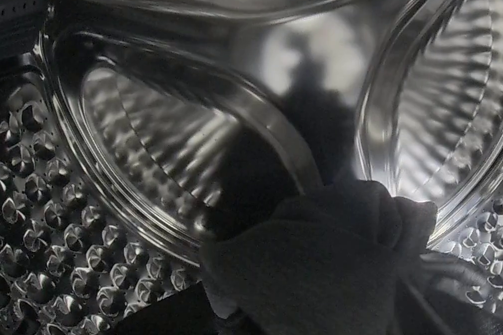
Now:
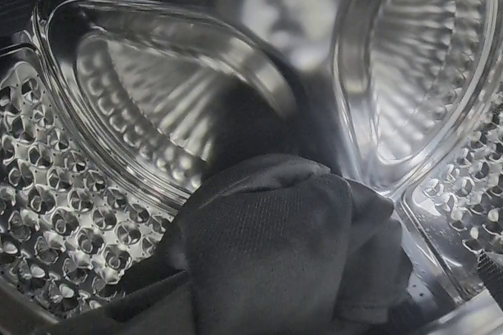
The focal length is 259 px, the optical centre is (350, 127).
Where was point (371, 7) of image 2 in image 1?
[407, 56]
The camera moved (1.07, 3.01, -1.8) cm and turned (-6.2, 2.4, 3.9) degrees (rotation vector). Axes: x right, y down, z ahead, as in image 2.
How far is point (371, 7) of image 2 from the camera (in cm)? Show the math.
Match in image 1: (407, 56)
Lens distortion: too large to triangulate
Estimated depth ≈ 21.8 cm
